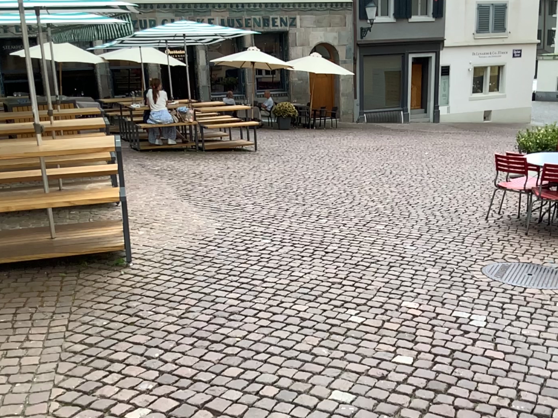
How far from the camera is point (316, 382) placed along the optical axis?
9.97 feet

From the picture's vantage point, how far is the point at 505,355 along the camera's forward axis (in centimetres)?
339

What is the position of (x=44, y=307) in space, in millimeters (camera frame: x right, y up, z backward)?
(-1473, -623, -4072)

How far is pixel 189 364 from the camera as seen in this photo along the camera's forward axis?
3.24 metres

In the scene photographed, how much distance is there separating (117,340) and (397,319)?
1.66 metres

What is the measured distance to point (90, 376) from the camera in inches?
123

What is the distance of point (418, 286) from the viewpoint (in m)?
4.52

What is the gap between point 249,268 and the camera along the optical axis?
187 inches

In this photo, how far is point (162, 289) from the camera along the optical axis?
14.3 ft

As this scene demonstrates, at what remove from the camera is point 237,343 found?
138 inches

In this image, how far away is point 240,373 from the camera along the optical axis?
10.3ft

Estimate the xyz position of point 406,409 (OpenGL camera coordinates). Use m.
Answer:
(0.57, -0.89, -2.79)

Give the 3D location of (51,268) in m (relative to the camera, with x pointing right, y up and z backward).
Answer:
(-1.70, -0.45, -4.84)
